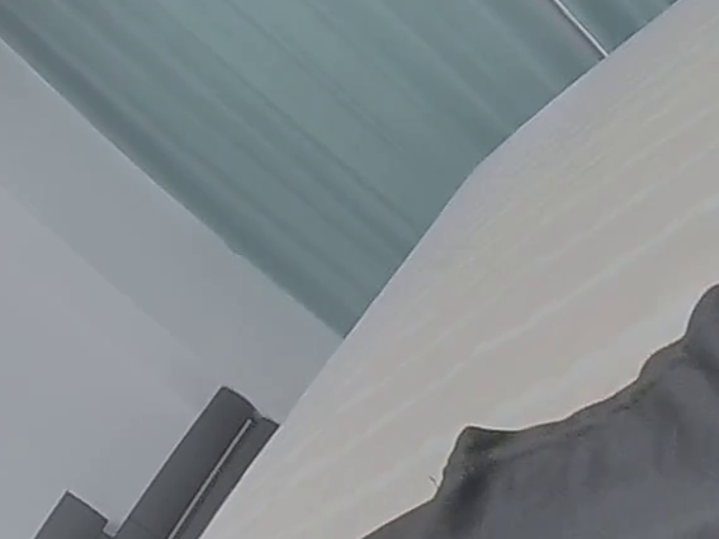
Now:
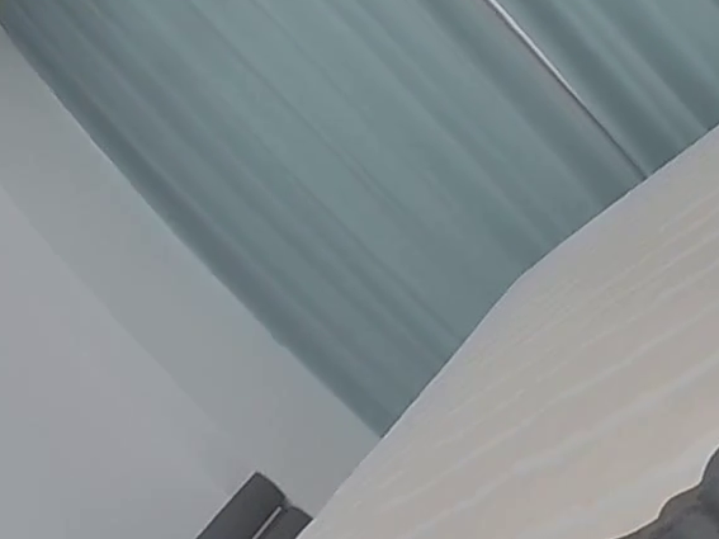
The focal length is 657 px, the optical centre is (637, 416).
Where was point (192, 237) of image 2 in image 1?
[136, 151]
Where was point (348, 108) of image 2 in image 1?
[289, 0]
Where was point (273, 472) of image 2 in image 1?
[240, 385]
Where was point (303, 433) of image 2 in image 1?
[271, 344]
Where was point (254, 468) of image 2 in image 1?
[221, 383]
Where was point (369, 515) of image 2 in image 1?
[335, 413]
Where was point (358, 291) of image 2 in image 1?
[312, 191]
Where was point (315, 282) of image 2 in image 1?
[267, 185]
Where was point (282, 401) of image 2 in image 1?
[242, 311]
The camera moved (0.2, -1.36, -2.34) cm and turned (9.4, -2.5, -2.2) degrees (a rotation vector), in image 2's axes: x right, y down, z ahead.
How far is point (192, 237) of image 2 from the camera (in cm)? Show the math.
Match in image 1: (136, 151)
Lens distortion: too large to triangulate
Depth ≈ 221.2 cm
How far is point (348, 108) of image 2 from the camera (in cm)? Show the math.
Match in image 1: (289, 0)
Lens distortion: too large to triangulate
Depth ≈ 180.1 cm
